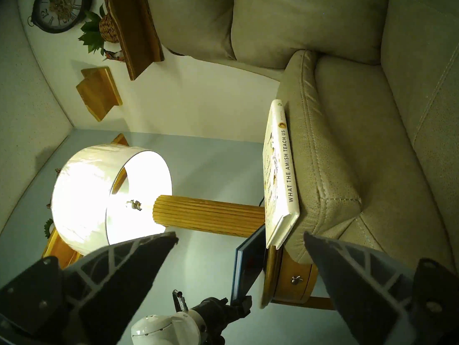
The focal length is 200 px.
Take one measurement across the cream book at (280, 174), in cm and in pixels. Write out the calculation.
True size: about 20.7 cm
Edges: (278, 99), (283, 242)
Size in pixels = sqrt((283 - 278)^2 + (242 - 99)^2) = 143 px
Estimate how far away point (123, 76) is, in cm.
124.7
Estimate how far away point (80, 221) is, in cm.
57.6
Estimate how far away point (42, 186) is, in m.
1.34
